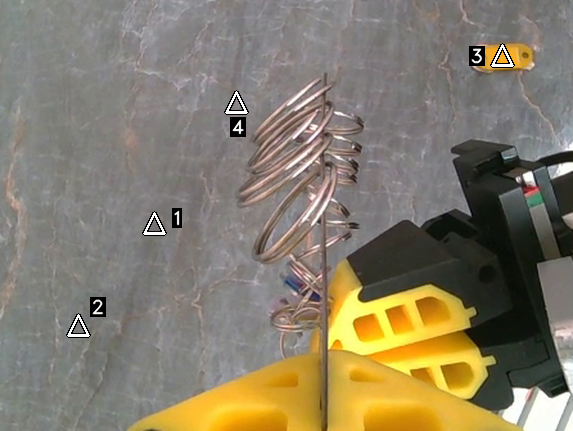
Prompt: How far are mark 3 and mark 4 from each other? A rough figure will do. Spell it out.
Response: twenty-three centimetres

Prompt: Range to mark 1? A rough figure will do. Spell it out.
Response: forty-four centimetres

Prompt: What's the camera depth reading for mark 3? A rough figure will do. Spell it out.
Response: forty-one centimetres

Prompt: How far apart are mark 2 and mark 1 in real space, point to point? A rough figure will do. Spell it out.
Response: eleven centimetres

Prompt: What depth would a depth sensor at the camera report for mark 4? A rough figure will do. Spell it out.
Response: forty-four centimetres

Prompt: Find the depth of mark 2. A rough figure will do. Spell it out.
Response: forty-four centimetres

